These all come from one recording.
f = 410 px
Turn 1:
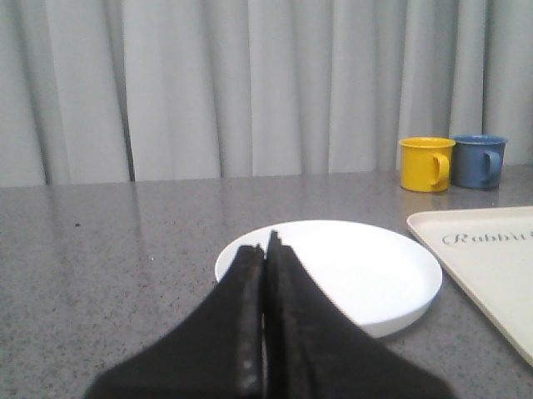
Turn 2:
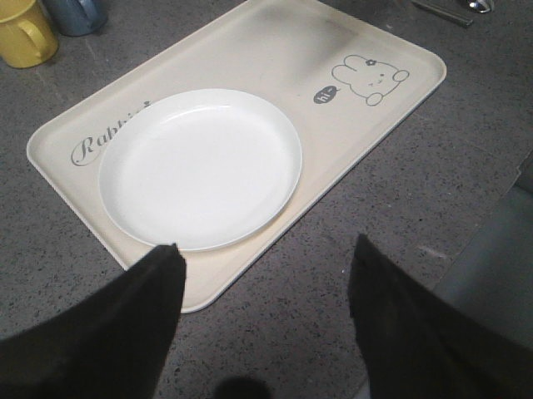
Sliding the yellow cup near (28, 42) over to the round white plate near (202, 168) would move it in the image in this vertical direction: down.
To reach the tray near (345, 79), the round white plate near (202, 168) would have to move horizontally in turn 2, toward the right.
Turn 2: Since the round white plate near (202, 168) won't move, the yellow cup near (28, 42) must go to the right in the image to meet it.
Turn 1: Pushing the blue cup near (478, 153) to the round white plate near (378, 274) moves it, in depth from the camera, closer
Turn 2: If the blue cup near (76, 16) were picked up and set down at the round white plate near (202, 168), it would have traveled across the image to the right.
